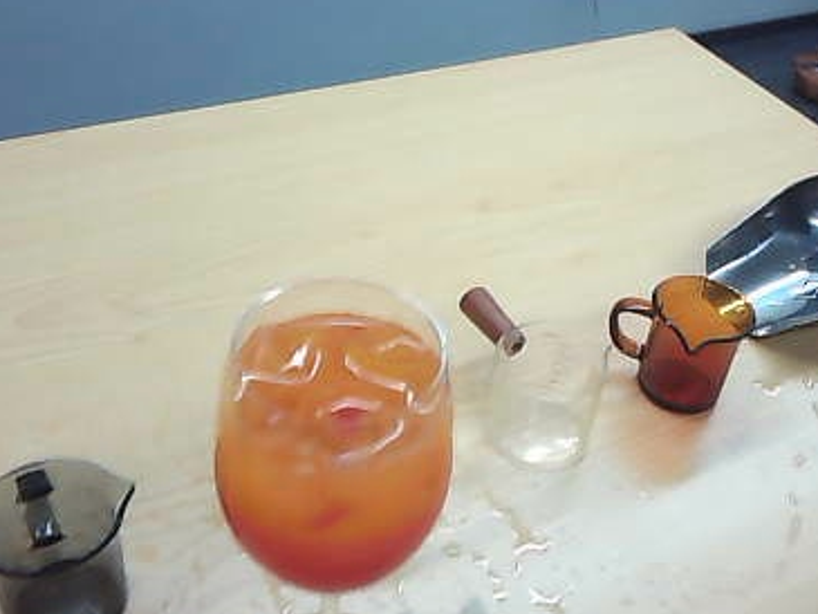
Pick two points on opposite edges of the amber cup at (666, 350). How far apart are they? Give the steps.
Actual size ≈ 7.4 cm
Endpoints: (646, 391), (703, 277)
Apparent size = √((703 − 646)² + (391 − 277)²) = 127 px
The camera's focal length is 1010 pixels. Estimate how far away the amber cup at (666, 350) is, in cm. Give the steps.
Depth = focal length × actual size / apparent size = 1010 × 7.4 / 127 = 58.9 cm
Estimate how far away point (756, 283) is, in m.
0.668
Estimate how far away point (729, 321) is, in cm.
56.4
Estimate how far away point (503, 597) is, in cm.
47.6
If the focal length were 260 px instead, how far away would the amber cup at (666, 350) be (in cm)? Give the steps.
Depth = focal length × actual size / apparent size = 260 × 7.4 / 127 = 15.1 cm
